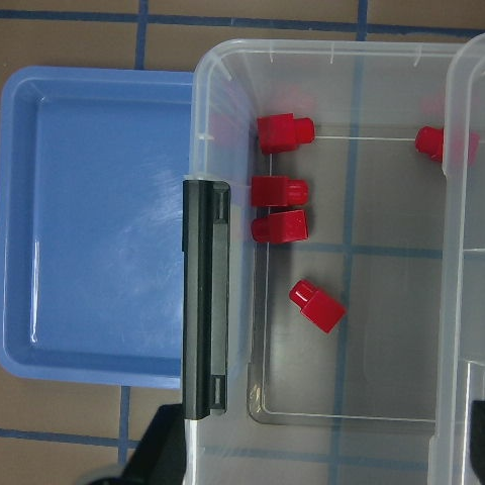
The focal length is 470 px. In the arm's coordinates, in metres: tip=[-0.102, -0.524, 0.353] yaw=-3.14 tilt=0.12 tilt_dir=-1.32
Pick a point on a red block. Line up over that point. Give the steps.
Red block: pixel (320, 308)
Where the gripper would land: (312, 300)
Offset right in the picture: about 0.008 m
Offset up in the picture: about -0.008 m
Picture right, in the arm's axes = (cos(yaw), sin(yaw)) = (cos(-3.14), sin(-3.14)) = (-1.000, -0.002)
Picture up, in the arm's axes = (-sin(yaw), cos(yaw)) = (0.002, -1.000)
Move = offset right * picture right + offset up * picture up = 0.008 * (-1.000, -0.002) + (-0.008) * (0.002, -1.000) = (-0.008, 0.008) m
Goal = tip + move = (-0.102, -0.524) + (-0.008, 0.008) = (-0.110, -0.516) m
Distance to move = sqrt((-0.008)^2 + 0.008^2) = 0.011 m
Already lined up (within 0.02 m)? 0.011 < 0.02, so yes
